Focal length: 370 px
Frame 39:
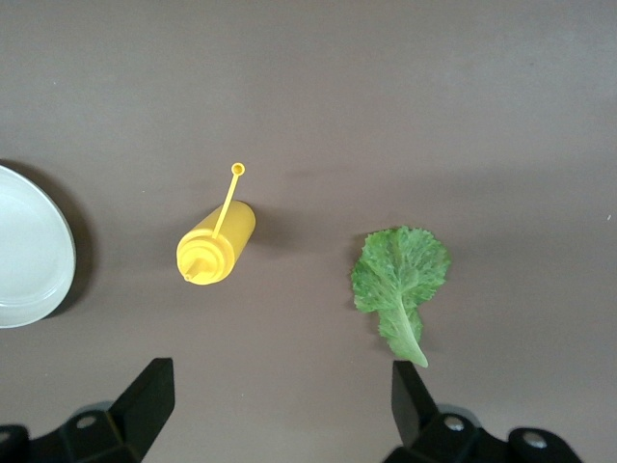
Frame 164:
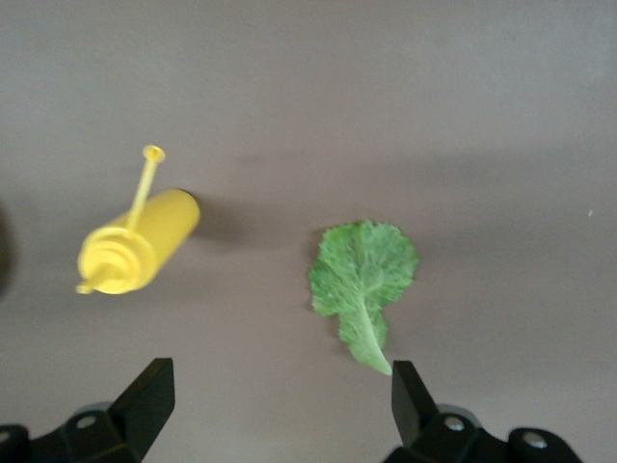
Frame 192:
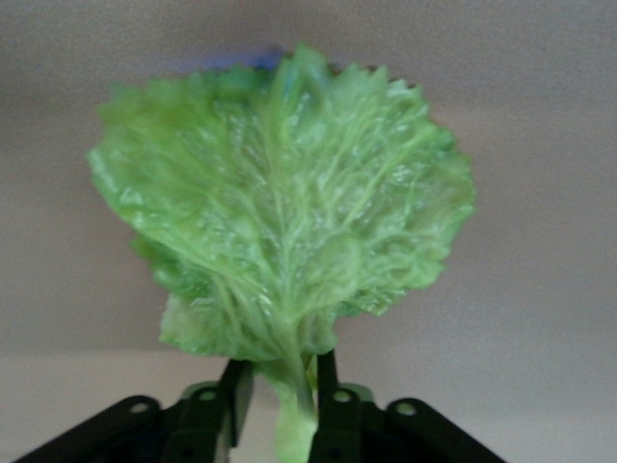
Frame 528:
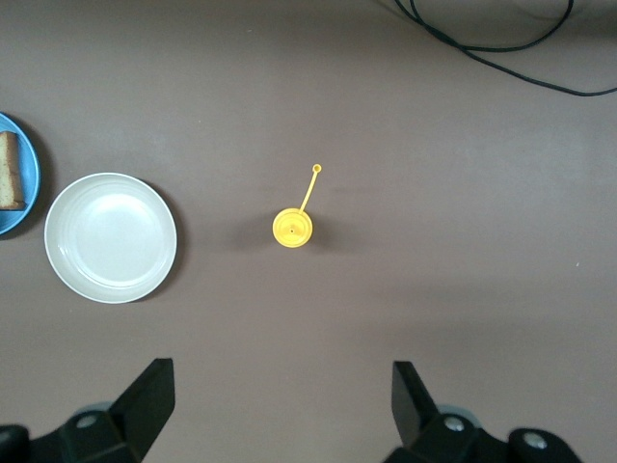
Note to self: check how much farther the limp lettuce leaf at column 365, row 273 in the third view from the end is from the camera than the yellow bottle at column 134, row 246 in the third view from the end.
0.149 meters.
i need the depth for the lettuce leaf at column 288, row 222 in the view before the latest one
0.109 meters.
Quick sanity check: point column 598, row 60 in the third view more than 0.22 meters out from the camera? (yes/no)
No.
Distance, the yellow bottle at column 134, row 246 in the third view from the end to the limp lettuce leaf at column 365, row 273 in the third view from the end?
0.232 meters.
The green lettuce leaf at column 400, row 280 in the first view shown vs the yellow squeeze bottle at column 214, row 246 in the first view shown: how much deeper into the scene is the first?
0.147 meters.
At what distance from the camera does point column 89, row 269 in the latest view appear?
0.579 meters.
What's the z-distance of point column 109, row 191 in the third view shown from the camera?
0.088 meters.
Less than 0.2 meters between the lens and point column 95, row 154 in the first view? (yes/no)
No.
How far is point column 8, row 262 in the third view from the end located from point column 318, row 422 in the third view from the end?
0.399 meters.
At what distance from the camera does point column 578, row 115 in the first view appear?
0.417 meters.
